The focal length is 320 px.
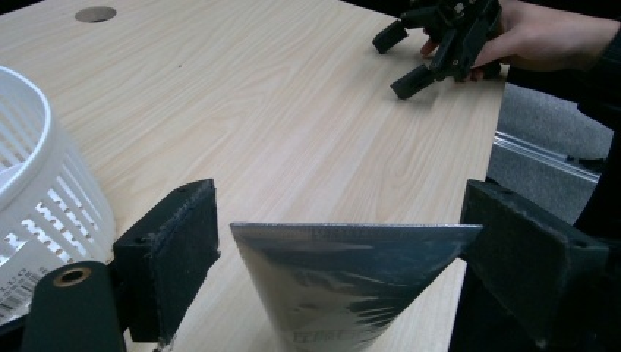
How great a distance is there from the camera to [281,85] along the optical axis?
0.354 meters

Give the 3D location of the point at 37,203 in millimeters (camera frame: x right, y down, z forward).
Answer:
(-121, 12, 140)

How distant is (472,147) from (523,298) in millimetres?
273

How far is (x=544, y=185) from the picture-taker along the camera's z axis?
118.2cm

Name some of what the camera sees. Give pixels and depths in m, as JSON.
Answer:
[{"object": "tube", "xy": [344, 294], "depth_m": 0.074}]

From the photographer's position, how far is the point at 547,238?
0.221 feet

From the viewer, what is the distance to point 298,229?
61 mm

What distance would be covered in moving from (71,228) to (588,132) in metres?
1.841

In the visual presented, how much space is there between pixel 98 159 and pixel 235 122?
12.0 centimetres

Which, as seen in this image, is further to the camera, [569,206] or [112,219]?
[569,206]

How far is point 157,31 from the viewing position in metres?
0.408

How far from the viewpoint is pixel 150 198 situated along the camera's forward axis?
0.809 feet

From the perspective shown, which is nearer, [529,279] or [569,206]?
[529,279]

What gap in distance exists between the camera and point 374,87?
14.39 inches

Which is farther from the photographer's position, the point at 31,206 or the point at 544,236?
the point at 31,206

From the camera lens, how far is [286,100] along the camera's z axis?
0.337m

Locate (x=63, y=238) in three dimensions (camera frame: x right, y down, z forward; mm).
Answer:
(-124, 31, 159)

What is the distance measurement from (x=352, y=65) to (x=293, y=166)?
0.183m
